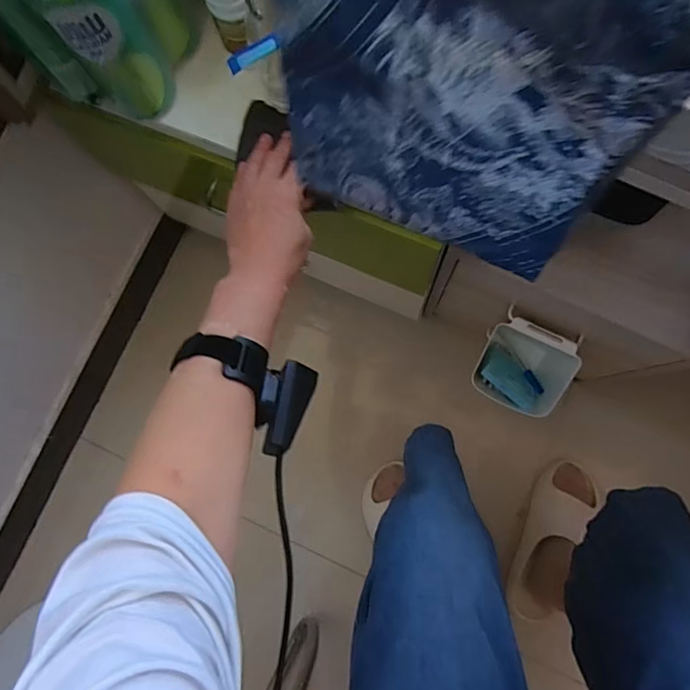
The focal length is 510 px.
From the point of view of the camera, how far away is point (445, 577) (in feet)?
1.358

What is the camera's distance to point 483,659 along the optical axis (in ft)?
1.308

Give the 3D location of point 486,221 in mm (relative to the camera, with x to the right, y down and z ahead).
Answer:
(46, -40, 166)

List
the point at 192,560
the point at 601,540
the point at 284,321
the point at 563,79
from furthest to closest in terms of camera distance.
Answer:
1. the point at 284,321
2. the point at 601,540
3. the point at 192,560
4. the point at 563,79

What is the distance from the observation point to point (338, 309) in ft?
4.526

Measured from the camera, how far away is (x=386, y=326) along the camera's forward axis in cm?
139.6

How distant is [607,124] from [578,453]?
3.858 ft

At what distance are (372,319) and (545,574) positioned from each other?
771 millimetres

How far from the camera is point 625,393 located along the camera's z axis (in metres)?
1.082

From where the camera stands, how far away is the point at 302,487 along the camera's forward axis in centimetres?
149.7

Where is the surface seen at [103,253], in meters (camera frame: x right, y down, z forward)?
(-0.403, -0.154, 0.848)

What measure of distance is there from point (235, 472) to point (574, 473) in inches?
28.03

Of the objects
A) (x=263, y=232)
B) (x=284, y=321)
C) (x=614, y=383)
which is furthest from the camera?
(x=284, y=321)

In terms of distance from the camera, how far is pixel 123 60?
0.436 m

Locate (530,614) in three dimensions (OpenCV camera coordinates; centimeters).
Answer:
(29.6, 43.0, 81.0)

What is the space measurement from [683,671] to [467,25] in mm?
481

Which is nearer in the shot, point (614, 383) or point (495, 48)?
point (495, 48)

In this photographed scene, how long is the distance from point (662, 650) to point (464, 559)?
0.551ft

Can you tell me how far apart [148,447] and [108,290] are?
26.31 inches

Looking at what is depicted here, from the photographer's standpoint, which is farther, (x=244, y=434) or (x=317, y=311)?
(x=317, y=311)

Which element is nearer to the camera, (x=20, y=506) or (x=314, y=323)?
(x=20, y=506)

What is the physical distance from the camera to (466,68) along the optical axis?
0.424ft

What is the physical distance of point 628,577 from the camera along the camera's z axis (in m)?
0.454
